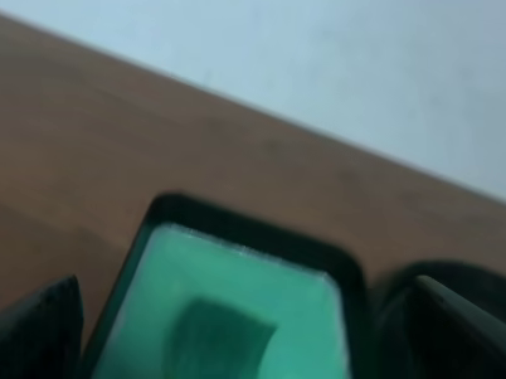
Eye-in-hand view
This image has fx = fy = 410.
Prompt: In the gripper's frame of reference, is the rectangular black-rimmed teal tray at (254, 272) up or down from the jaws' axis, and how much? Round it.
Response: It's 0.17 meters down.

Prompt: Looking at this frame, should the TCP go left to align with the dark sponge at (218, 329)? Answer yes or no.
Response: Yes.

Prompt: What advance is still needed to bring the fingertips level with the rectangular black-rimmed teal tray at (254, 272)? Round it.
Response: Something like 0.20 meters.

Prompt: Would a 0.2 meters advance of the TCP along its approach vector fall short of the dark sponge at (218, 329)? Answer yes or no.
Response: No.

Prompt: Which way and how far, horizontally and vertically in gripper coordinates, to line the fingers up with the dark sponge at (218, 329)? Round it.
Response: Shift 0.02 meters left and 0.15 meters down.

